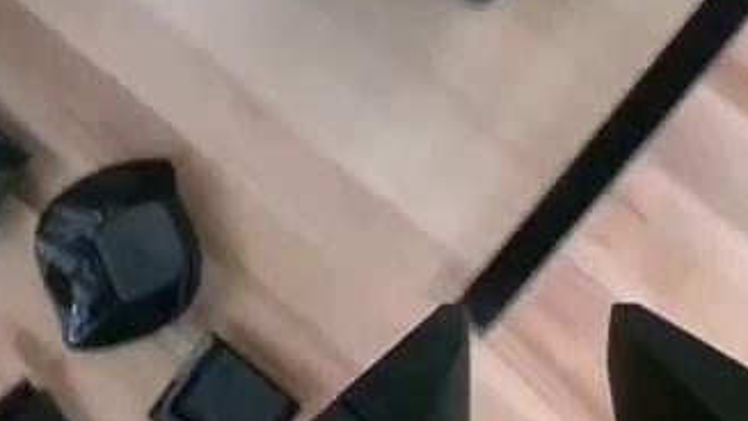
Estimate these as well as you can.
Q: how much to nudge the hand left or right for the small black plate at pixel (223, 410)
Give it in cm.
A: 14.2 cm to the left
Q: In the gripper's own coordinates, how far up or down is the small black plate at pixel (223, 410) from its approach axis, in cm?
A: 17.6 cm down
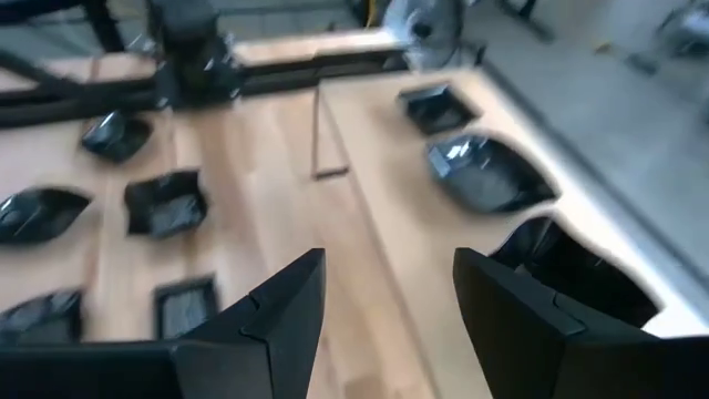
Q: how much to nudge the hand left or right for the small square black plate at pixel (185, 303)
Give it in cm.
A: 19.2 cm to the left
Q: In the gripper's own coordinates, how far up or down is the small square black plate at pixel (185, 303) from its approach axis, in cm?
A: 17.3 cm down
